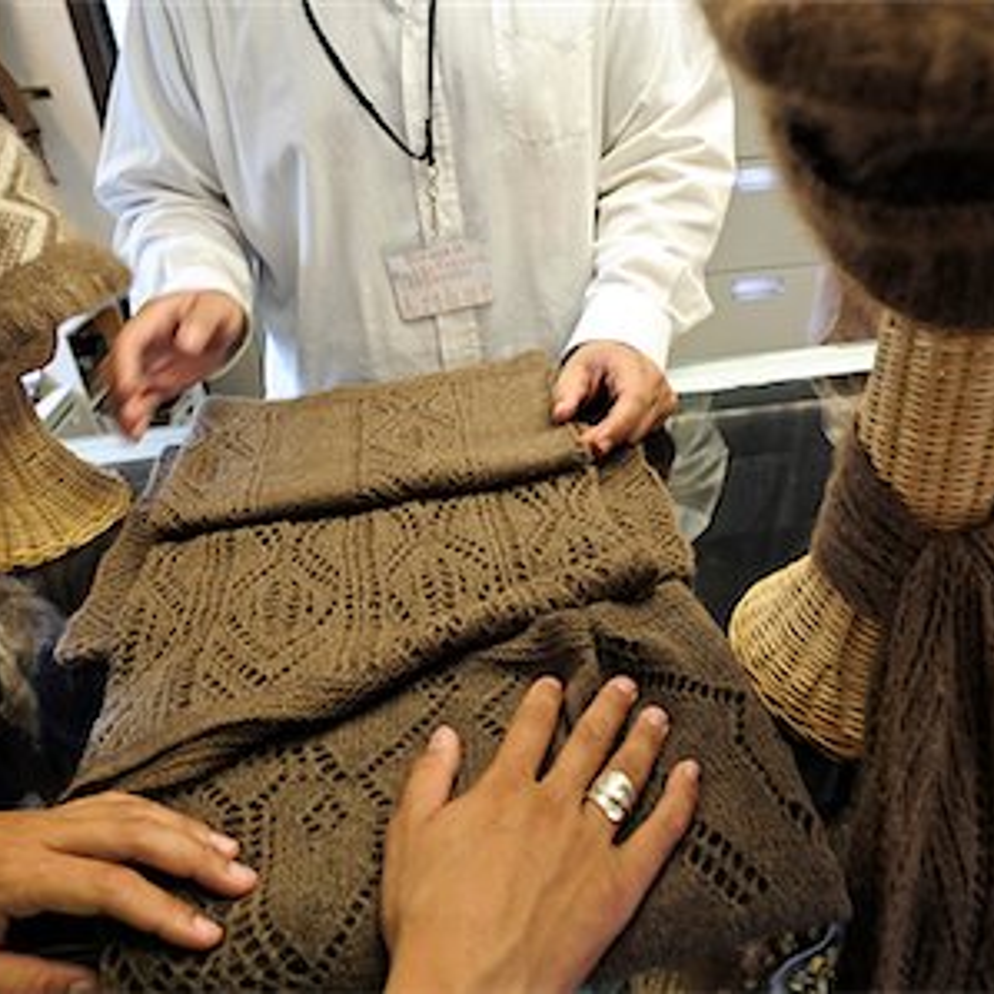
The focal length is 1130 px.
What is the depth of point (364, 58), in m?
1.012
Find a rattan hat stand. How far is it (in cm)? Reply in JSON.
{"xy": [942, 483], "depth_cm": 56.4}
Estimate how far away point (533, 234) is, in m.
1.080
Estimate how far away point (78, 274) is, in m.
0.811
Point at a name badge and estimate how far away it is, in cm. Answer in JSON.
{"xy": [440, 280], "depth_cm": 107.8}
